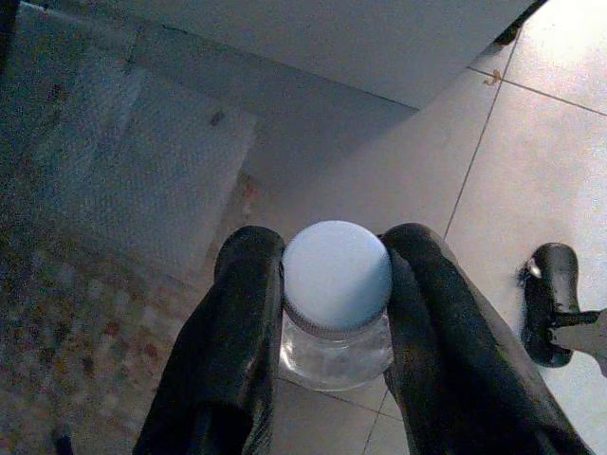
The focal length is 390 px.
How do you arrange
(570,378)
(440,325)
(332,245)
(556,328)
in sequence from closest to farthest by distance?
(440,325)
(332,245)
(556,328)
(570,378)

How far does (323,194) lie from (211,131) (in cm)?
20.8

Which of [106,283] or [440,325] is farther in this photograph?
[106,283]

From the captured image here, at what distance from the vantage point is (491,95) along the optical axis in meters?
0.613

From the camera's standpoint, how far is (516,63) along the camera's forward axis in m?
0.612

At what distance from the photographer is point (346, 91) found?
0.613 metres

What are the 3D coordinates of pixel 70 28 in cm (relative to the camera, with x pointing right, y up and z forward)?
(-39.0, 32.5, 63.4)

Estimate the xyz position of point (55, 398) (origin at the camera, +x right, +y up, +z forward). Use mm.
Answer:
(-423, -291, 645)

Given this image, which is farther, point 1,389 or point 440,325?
point 1,389

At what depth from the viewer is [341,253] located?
0.088 meters

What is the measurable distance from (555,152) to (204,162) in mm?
562

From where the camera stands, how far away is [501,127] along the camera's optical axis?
614mm

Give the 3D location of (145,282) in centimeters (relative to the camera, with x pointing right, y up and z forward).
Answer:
(-26.5, -9.2, 63.3)

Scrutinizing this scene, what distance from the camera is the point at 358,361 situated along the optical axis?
4.15 inches

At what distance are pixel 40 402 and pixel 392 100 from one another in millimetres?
767

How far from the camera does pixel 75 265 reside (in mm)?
637

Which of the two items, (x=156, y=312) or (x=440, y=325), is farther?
(x=156, y=312)

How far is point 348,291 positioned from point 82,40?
29.08 inches

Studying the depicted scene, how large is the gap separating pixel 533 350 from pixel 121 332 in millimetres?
658

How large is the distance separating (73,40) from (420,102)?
0.572 metres

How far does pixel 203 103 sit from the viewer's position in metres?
0.624

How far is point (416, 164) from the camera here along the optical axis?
0.617 metres

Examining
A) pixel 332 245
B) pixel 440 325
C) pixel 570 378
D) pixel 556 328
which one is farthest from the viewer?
pixel 570 378
